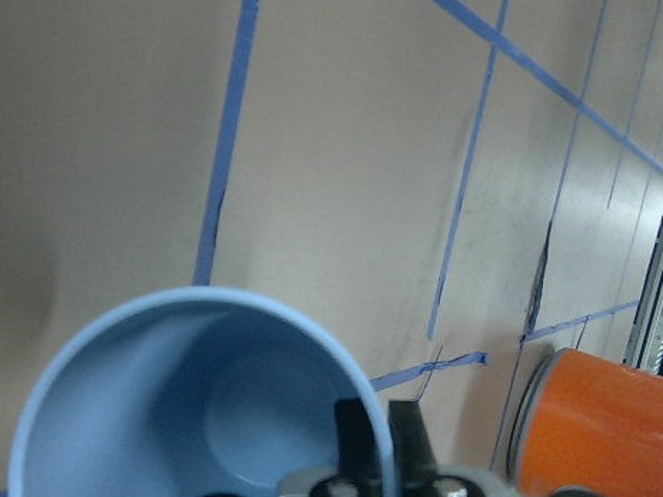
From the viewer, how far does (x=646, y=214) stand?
1.093 m

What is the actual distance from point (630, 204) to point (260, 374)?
0.883m

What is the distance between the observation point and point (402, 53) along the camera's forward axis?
0.358 m

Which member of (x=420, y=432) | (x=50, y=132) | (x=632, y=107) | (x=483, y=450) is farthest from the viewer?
(x=632, y=107)

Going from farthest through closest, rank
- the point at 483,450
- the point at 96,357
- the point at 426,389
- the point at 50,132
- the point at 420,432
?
1. the point at 483,450
2. the point at 426,389
3. the point at 50,132
4. the point at 96,357
5. the point at 420,432

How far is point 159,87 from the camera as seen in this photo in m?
0.234

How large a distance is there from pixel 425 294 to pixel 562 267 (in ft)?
1.117

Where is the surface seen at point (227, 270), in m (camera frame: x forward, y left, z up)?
(0.286, 0.044, -0.010)

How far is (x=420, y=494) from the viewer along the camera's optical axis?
11.4 cm

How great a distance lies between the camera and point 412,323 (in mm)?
452

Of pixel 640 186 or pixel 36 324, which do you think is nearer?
pixel 36 324

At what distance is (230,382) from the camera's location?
0.218 m

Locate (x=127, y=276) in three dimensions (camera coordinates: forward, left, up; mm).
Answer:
(242, 74, -10)

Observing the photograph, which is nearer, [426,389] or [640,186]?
[426,389]

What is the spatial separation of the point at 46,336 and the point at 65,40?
0.307 ft

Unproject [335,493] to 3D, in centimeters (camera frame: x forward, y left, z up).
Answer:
(11.0, -0.1, -4.1)

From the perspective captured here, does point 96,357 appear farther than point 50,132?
No

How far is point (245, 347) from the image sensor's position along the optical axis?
217mm

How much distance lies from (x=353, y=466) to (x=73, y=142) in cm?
14.4

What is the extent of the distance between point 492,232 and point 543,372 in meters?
0.277

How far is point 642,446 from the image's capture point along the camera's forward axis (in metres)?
0.649

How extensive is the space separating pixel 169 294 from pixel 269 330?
0.064 m

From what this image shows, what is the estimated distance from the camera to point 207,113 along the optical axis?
0.255m
